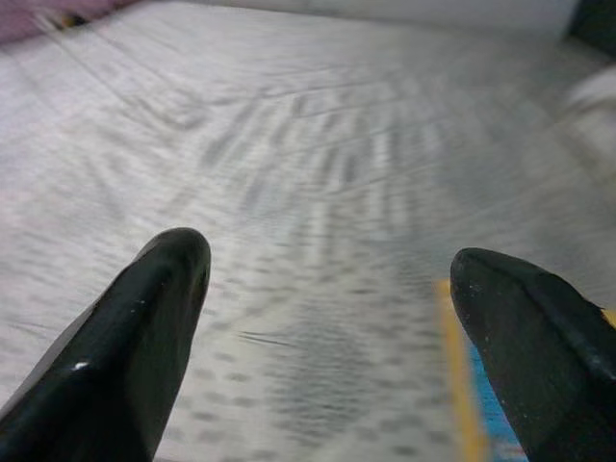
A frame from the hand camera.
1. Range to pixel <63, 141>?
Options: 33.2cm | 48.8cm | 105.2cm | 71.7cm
48.8cm
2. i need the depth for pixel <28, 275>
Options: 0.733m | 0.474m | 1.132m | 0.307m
0.307m
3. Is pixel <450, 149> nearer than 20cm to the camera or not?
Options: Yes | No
No
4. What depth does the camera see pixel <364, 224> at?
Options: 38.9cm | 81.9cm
38.9cm
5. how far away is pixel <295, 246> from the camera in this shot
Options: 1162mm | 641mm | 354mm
354mm
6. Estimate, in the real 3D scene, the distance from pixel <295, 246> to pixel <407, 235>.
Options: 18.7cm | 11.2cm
11.2cm
